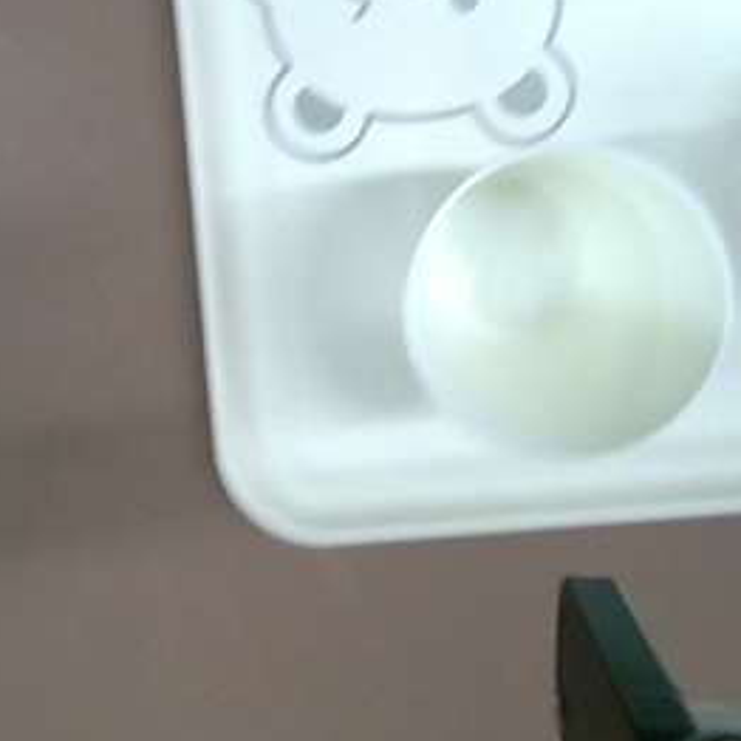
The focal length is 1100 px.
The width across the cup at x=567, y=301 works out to 93 mm.
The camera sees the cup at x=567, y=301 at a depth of 339 mm.
